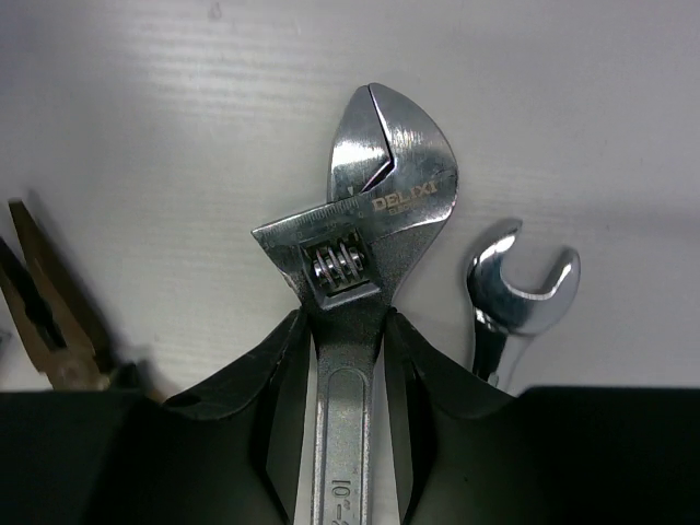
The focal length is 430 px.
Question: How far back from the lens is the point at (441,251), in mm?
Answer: 145 mm.

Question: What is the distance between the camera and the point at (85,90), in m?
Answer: 0.135 m.

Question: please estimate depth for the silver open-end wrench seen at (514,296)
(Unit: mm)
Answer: 145 mm.

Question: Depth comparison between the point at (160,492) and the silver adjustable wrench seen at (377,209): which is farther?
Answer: The silver adjustable wrench seen at (377,209).

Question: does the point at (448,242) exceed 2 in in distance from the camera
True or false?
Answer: True.

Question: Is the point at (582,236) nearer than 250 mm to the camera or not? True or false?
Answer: True.

